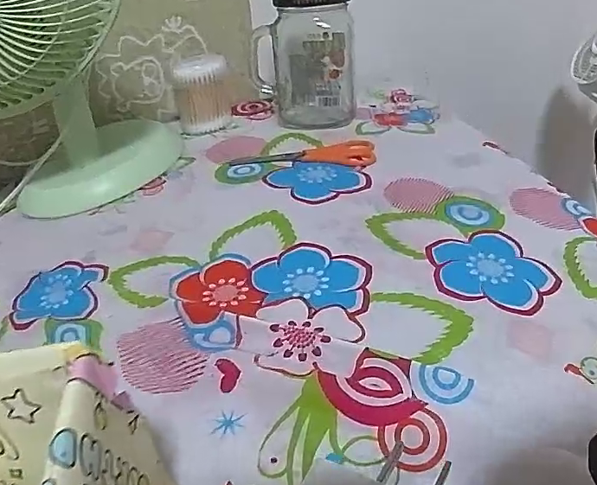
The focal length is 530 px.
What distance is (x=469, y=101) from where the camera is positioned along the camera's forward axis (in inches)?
28.58

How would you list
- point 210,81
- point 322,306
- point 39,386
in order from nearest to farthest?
point 39,386 → point 322,306 → point 210,81

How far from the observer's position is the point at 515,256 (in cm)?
32.5

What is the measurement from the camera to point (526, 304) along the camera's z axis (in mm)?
286

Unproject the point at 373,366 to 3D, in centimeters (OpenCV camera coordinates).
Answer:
(3.7, 6.1, 25.5)

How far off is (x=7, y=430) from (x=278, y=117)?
428 millimetres

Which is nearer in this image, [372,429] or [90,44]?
[372,429]

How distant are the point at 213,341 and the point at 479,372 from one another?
14.0 cm

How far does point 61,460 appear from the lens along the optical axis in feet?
0.384

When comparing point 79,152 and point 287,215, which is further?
point 79,152

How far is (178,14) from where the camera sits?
1.811 ft

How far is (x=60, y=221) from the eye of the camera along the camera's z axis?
434 mm

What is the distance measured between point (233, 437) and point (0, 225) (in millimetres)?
362

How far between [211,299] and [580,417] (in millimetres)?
214

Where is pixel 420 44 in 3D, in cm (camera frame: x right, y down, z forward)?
(15.0, -27.0, 65.9)

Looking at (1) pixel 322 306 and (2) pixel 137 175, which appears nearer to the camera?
(1) pixel 322 306

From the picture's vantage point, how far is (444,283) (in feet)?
1.003

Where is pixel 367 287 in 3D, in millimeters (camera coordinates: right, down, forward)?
(40, 26, 309)

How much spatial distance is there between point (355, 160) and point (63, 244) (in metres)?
0.248

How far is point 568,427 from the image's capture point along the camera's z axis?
212mm

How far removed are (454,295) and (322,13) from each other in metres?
0.304

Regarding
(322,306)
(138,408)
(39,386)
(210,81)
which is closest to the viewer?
(39,386)

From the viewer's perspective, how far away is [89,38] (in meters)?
0.357
